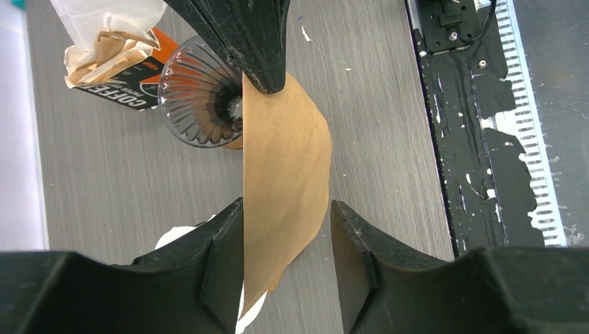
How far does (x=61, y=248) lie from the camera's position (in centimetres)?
56.2

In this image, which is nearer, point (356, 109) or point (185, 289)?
point (185, 289)

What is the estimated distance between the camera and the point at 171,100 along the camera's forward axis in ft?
0.979

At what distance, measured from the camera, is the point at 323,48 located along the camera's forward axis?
462 millimetres

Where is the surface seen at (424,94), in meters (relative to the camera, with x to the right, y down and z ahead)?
(0.187, -0.107, 0.431)

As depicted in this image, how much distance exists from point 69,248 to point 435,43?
713 millimetres

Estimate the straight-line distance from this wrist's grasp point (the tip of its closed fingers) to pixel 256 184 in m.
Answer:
0.030

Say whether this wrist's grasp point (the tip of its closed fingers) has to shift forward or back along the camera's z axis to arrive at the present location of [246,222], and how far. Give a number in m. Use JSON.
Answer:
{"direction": "back", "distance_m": 0.027}

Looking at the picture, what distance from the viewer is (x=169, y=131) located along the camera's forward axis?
51.9 cm

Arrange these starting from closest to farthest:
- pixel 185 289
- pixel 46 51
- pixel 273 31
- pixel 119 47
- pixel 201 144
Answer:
pixel 185 289
pixel 273 31
pixel 201 144
pixel 119 47
pixel 46 51

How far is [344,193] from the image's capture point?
0.447 meters

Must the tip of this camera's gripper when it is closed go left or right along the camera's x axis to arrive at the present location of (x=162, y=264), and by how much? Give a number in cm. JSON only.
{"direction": "left", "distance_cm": 2.8}

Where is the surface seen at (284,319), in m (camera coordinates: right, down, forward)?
(-0.015, 0.231, 0.460)

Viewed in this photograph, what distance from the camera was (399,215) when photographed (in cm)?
42.8

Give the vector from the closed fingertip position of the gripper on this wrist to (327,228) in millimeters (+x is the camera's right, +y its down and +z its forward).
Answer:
(52, 71, 299)

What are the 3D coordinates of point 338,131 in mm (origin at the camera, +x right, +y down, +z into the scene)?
(67, -56, 452)

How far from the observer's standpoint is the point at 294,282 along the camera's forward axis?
45.9 cm

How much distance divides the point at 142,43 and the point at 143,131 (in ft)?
0.642

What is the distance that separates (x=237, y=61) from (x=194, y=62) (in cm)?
22.1

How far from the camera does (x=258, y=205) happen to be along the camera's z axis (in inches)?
4.99

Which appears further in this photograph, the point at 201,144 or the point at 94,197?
the point at 94,197

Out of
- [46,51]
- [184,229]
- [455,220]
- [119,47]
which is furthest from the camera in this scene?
[46,51]

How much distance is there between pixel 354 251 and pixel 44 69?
0.747 meters

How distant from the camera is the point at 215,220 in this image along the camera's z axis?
111 millimetres

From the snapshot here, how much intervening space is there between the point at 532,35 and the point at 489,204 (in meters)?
0.233

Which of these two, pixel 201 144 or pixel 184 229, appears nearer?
pixel 184 229

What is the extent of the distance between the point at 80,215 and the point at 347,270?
616 millimetres
